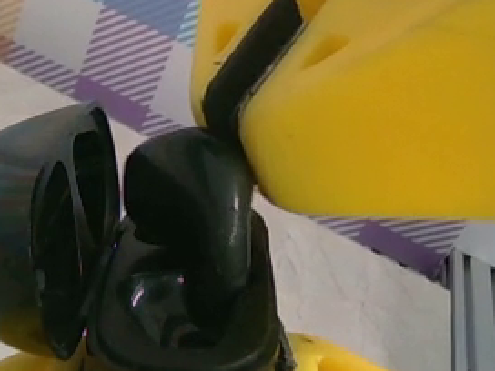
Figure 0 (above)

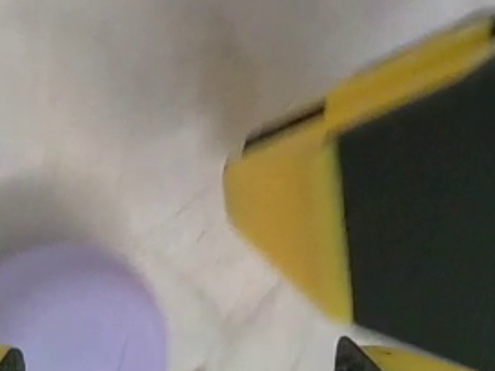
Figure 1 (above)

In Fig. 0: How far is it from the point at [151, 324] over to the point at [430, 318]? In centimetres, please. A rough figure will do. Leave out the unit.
63
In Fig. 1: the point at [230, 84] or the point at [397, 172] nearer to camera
point at [397, 172]
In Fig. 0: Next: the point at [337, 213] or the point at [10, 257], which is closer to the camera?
point at [10, 257]
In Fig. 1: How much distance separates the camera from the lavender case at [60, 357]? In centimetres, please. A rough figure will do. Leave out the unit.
13
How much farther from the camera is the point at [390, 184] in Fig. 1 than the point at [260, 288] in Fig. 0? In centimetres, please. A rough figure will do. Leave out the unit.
4
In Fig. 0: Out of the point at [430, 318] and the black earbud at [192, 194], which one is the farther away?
point at [430, 318]
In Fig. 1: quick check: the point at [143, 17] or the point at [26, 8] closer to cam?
point at [26, 8]
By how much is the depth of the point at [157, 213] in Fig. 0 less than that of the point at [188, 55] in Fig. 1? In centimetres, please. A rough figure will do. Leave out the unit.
9
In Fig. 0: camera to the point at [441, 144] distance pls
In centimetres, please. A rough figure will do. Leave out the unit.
8
